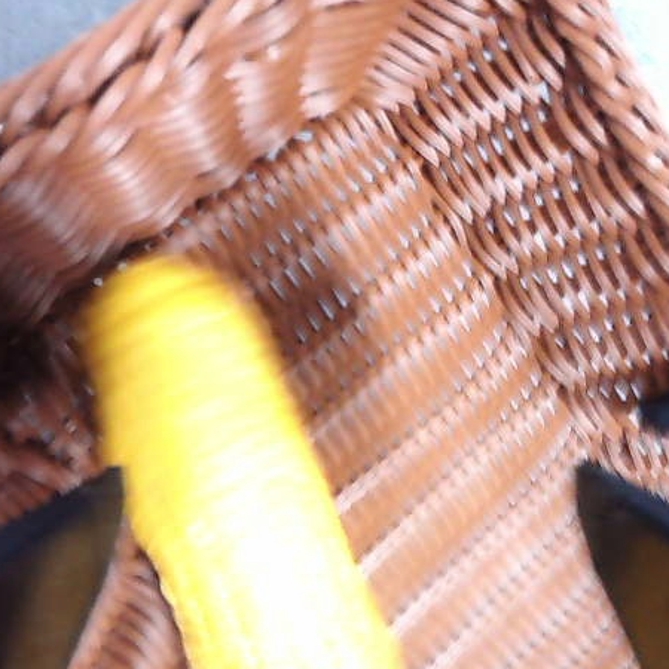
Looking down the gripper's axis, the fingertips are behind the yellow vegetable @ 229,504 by 5.6 centimeters.
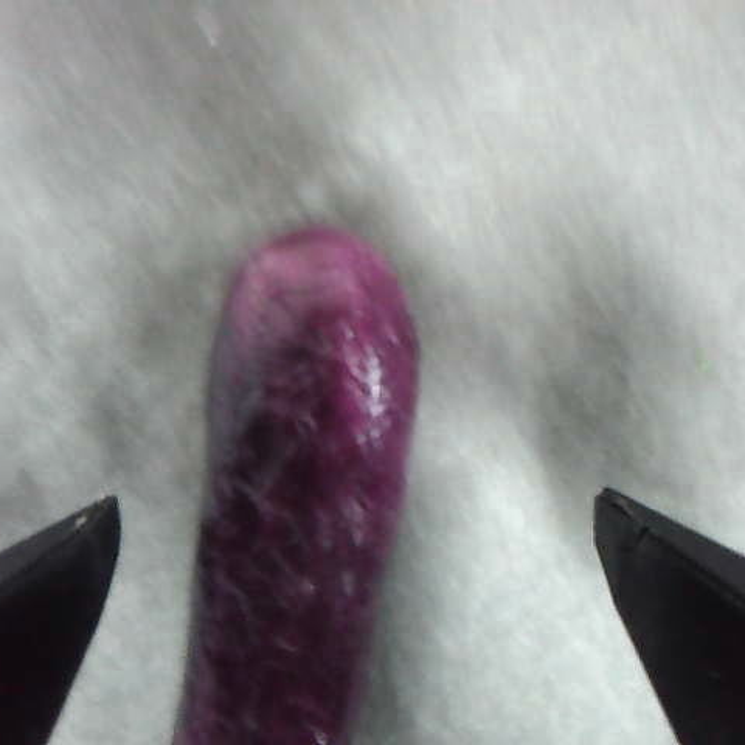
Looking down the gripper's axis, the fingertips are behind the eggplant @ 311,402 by 0.7 centimeters.
